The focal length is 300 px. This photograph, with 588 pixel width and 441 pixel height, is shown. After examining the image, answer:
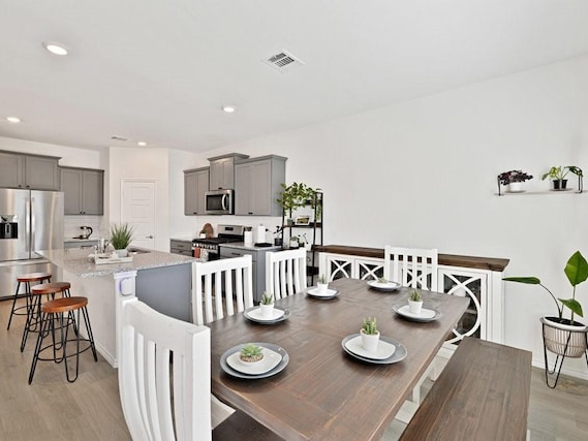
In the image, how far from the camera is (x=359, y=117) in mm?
3924

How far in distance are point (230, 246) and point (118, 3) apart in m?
3.34

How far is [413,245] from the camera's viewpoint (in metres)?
3.48

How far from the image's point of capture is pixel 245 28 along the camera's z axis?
212 centimetres

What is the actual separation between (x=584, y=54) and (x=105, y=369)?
4972 mm

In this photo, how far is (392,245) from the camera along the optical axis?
3646 mm

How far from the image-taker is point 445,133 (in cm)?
328

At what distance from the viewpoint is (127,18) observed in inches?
78.4

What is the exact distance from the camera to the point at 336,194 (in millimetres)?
4154

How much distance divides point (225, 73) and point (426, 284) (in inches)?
108

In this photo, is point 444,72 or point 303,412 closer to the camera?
point 303,412

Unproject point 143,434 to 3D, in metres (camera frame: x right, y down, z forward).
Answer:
(-0.51, 0.72, 0.98)

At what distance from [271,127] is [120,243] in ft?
8.94

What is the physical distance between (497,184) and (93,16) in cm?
367

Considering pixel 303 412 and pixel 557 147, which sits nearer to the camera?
pixel 303 412

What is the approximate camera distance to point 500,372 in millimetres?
1754

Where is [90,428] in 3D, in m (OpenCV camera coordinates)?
(-1.33, 1.36, 1.88)

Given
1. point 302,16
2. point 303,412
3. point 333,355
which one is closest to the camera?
point 303,412

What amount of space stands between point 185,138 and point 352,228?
338 centimetres

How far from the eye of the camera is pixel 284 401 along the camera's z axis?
0.92m

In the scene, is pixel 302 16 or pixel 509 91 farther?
pixel 509 91

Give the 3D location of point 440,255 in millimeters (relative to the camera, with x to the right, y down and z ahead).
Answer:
(1475, 354, 3039)

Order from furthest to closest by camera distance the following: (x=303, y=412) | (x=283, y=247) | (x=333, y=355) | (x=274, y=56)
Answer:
(x=283, y=247), (x=274, y=56), (x=333, y=355), (x=303, y=412)
